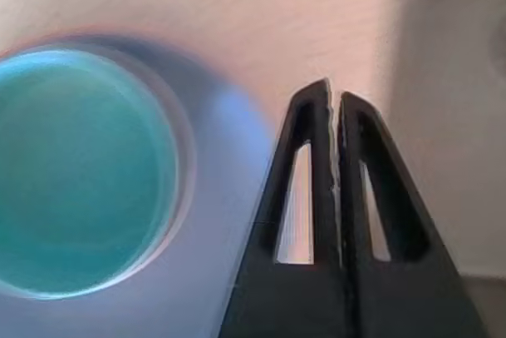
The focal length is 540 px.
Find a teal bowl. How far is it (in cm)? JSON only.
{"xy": [55, 158], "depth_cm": 31.9}
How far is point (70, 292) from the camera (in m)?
0.281
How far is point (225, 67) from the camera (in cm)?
34.3
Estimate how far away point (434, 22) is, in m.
0.592
